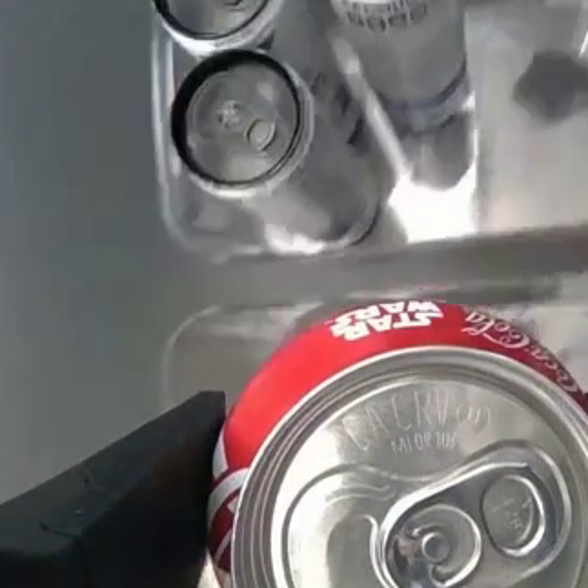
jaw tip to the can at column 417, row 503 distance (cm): 3.4
